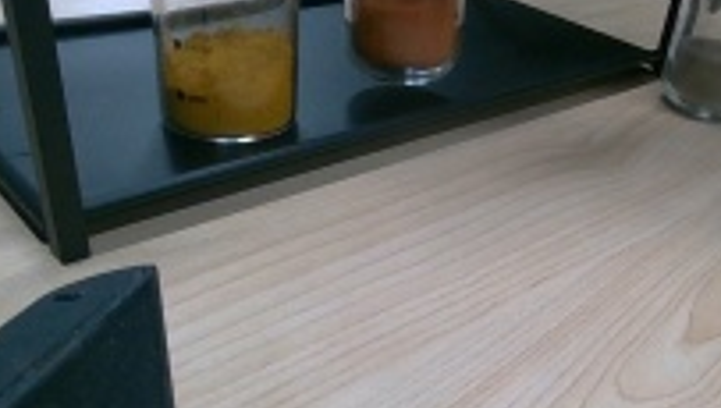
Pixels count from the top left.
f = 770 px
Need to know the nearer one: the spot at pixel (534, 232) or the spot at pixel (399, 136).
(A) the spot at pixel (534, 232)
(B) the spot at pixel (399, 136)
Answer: A
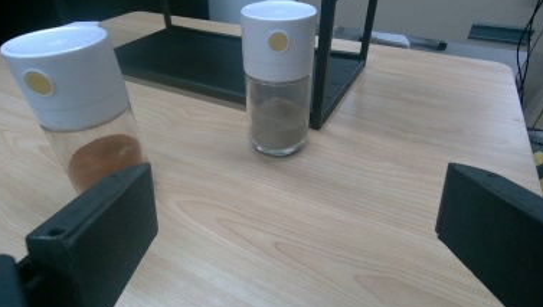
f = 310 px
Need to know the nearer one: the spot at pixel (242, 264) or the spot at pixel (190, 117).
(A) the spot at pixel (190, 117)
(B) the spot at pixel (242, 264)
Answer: B
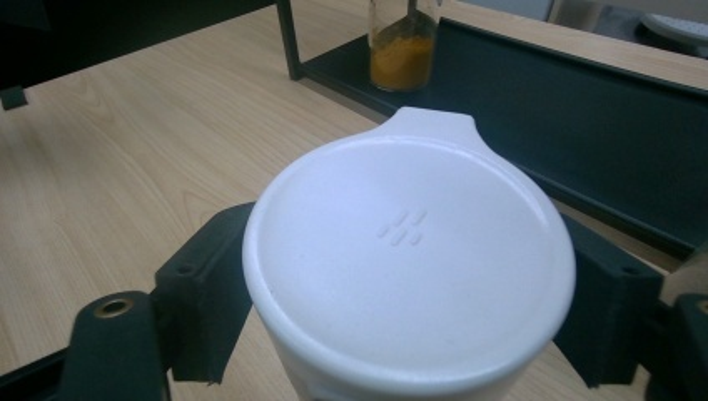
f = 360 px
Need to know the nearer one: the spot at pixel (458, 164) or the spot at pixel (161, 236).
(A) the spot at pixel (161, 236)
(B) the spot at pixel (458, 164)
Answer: B
